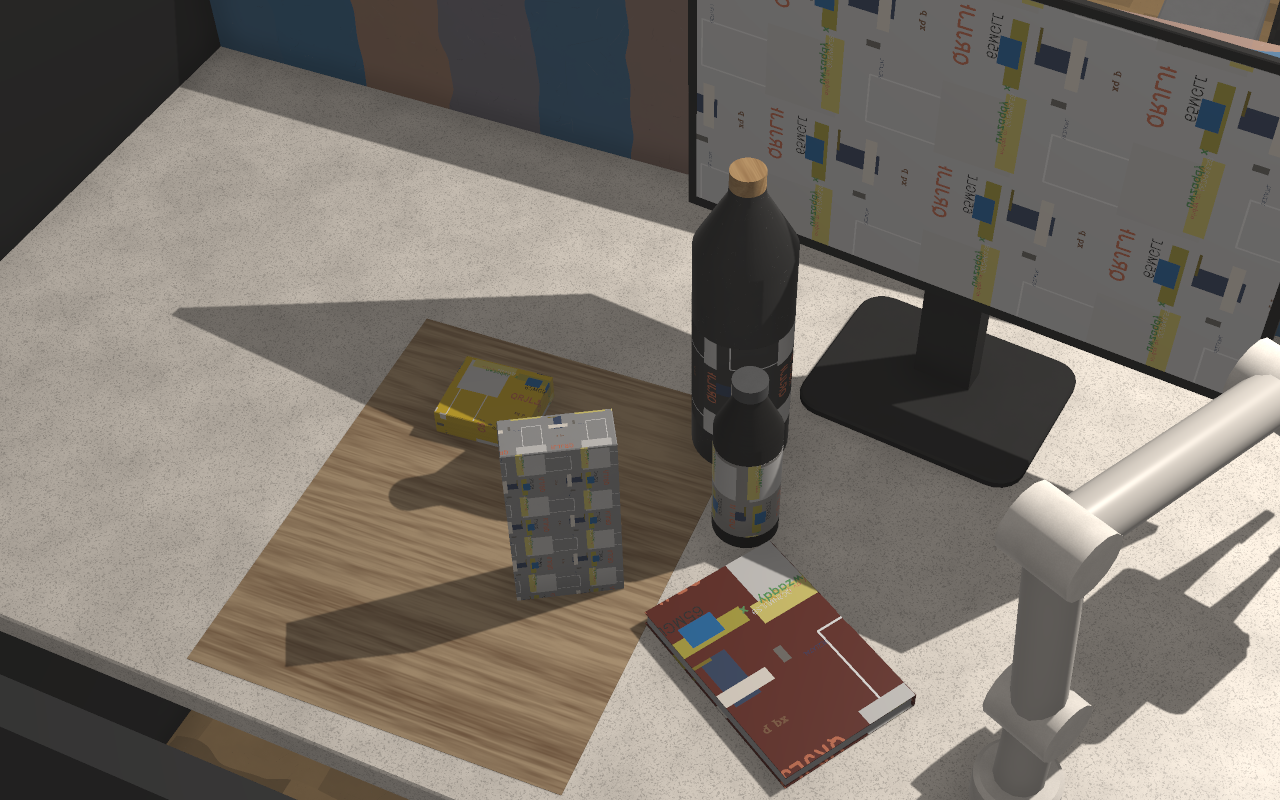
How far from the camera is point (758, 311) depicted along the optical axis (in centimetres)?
139.6

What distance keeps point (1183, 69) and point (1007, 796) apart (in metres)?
0.546

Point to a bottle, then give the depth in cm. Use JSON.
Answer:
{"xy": [742, 298], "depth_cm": 138.4}

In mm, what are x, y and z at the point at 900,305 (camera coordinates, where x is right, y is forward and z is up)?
(253, 1667, 92)

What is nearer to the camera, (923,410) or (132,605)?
(132,605)

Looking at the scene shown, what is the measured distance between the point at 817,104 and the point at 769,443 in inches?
11.49

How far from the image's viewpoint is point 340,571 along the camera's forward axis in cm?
147.4

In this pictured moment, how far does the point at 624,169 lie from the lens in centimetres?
183.1

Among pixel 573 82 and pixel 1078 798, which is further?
pixel 573 82

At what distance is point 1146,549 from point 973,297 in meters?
0.261

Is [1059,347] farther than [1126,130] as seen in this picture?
Yes

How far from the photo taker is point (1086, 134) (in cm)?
132.0

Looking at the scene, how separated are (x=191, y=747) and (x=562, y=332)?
3.383 ft

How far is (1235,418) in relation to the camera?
1.128 m

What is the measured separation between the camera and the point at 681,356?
5.384ft

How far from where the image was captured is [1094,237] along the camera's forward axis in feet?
4.530

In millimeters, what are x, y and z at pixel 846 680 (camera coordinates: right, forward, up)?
(164, 1370, -223)

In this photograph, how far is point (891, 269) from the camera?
152.6cm
